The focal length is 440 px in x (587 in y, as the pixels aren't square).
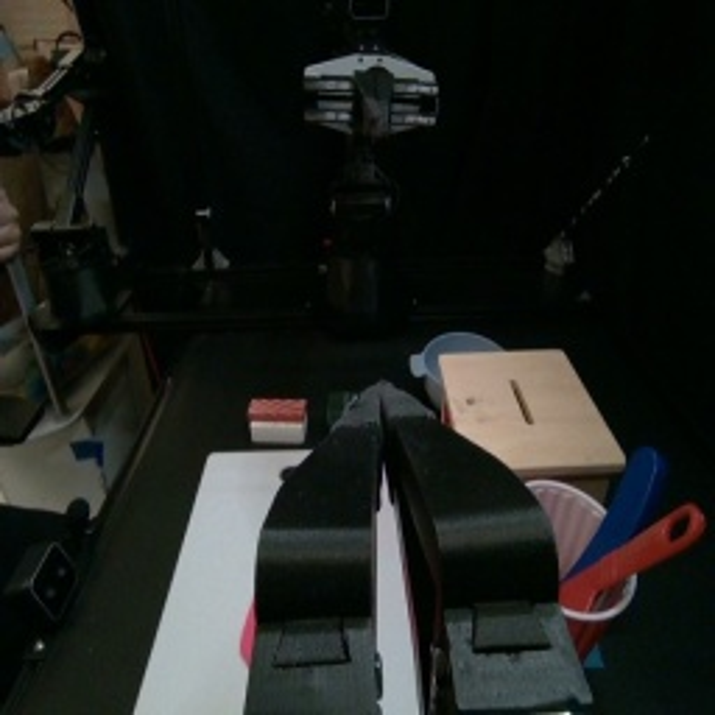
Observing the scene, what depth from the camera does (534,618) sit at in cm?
7.0

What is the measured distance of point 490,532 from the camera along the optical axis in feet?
0.238

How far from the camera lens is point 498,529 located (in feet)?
0.239

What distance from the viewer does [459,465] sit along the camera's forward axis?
9.0 centimetres

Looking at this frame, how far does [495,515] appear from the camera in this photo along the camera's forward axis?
75mm

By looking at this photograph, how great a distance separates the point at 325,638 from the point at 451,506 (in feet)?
0.088

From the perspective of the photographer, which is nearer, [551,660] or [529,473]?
[551,660]

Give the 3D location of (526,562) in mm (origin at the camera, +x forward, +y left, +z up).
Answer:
(71, -28, -25)

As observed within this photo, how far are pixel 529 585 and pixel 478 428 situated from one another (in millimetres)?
356

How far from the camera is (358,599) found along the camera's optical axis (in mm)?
71

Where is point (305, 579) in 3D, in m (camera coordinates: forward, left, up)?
(0.071, 0.008, -0.027)

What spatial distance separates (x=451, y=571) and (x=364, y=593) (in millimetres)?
15

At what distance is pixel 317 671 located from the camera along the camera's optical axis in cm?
6.6

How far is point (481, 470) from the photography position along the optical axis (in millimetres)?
88
